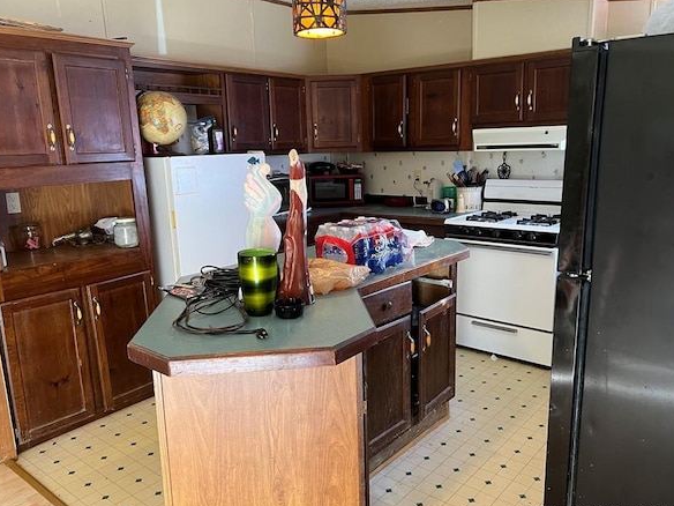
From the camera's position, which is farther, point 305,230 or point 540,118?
point 540,118

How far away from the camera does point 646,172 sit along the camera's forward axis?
1.20 m

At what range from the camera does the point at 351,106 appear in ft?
14.7

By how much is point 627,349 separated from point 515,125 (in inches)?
109

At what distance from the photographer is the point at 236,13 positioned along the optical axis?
408 cm

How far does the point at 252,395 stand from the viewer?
156cm

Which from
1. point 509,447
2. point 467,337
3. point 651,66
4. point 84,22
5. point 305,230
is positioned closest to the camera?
point 651,66

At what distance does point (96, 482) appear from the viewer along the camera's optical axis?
2.44m

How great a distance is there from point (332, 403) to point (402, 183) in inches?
135

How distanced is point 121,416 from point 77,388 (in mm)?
314

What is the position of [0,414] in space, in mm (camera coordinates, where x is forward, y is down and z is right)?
(2603, 799, -1670)

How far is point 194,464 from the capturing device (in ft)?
5.11

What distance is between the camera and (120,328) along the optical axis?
10.0 ft

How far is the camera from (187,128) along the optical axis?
3.57m

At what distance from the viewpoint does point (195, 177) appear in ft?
10.4

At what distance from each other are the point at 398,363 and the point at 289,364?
1.01m

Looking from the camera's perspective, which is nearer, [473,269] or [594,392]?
[594,392]

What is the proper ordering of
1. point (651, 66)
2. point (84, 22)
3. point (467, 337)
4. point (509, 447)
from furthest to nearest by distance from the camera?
point (467, 337) → point (84, 22) → point (509, 447) → point (651, 66)

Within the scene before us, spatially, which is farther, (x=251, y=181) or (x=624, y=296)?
(x=251, y=181)

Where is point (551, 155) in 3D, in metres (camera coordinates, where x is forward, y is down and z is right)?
(3.92, -0.73, 1.61)

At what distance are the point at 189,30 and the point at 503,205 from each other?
2704mm

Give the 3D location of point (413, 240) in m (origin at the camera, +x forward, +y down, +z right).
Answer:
(2.64, -0.06, 0.39)

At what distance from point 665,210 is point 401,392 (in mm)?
1447
